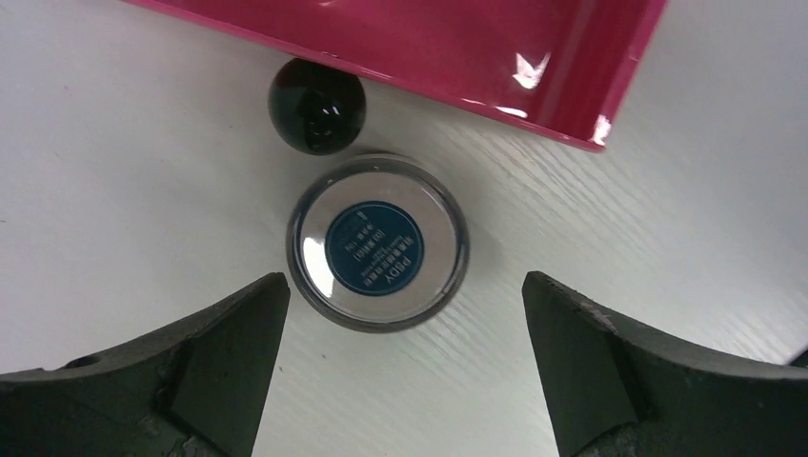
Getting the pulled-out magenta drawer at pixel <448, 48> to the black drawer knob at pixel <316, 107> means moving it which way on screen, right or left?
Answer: Left.
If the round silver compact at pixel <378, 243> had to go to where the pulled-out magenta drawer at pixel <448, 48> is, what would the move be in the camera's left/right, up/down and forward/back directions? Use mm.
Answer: Right 24 mm, up 68 mm and forward 2 mm.
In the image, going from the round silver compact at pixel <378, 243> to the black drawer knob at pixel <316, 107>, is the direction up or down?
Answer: Up.
